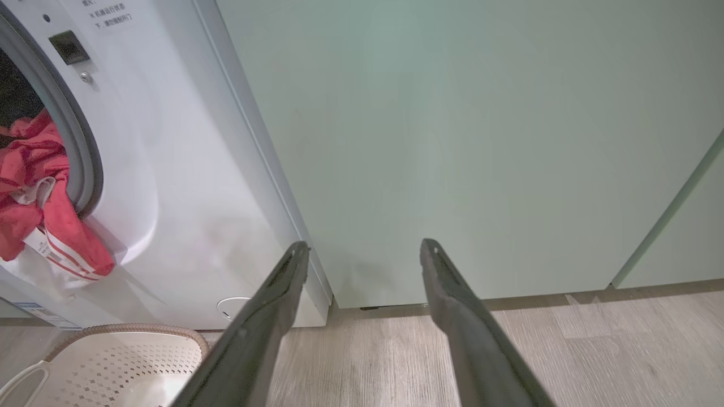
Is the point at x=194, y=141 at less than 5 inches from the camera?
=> no
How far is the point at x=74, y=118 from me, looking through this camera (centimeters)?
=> 24.6
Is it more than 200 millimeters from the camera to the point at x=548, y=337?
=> yes
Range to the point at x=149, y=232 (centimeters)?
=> 33.8
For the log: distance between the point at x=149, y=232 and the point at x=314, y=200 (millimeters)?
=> 222
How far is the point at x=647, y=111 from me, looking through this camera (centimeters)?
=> 22.0
